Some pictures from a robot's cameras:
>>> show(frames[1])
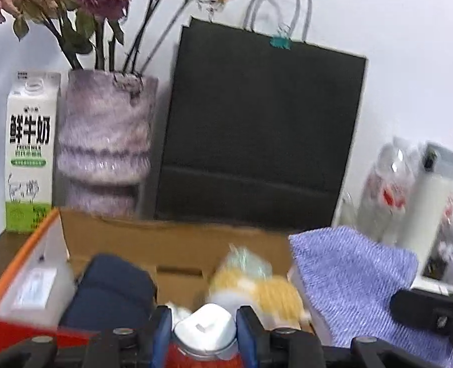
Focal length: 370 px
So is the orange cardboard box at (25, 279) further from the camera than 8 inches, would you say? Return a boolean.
True
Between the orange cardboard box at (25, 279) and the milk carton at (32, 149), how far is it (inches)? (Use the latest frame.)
9.3
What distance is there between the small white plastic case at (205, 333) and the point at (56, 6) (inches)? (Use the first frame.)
17.3
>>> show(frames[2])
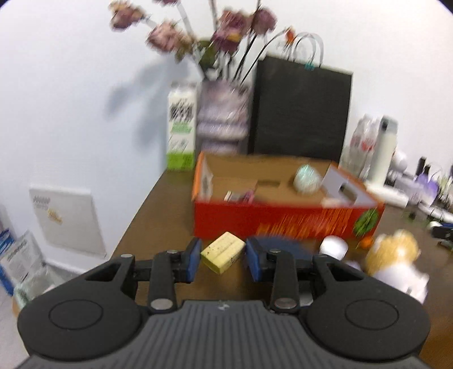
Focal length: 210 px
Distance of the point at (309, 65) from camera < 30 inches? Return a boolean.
True
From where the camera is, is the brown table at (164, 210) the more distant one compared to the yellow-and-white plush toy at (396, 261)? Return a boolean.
True
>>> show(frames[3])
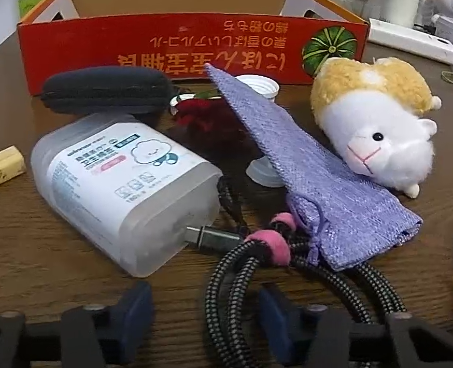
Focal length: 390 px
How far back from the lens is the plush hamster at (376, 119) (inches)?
9.0
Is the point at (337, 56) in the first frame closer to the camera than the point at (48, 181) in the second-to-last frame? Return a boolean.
True
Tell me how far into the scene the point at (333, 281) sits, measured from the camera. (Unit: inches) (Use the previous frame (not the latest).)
2.7
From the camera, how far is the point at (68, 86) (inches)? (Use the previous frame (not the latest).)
21.0
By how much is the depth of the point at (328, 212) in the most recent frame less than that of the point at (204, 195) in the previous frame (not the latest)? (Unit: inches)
6.8
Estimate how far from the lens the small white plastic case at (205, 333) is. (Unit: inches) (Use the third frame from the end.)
5.6
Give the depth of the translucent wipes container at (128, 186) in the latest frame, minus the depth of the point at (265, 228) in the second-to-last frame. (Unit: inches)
-5.1
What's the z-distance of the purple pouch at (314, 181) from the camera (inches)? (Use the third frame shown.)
7.7
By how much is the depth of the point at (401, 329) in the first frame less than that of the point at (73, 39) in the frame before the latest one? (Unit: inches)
10.6
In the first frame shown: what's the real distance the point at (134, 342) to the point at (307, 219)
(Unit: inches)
17.6
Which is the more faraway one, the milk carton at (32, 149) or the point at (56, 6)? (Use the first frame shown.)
milk carton at (32, 149)
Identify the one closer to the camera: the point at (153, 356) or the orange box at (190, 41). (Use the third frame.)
point at (153, 356)
